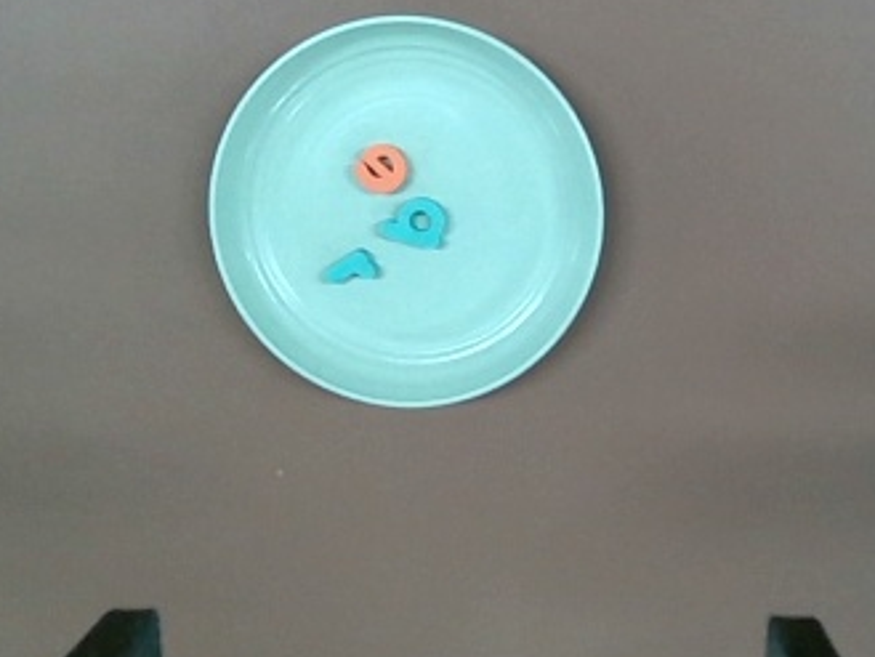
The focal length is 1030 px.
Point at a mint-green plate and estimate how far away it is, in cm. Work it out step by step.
Position in the image: (456, 320)
Edge pixels: (211, 211), (602, 211)
Apparent size = 602 - 211 = 391 px
Actual size ≈ 19.8 cm
Distance from the camera = focal length * actual size / apparent size = 1030 * 19.8 / 391 = 52.2 cm
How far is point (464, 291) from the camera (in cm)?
54.4
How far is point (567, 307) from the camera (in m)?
0.530
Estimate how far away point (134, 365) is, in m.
0.563
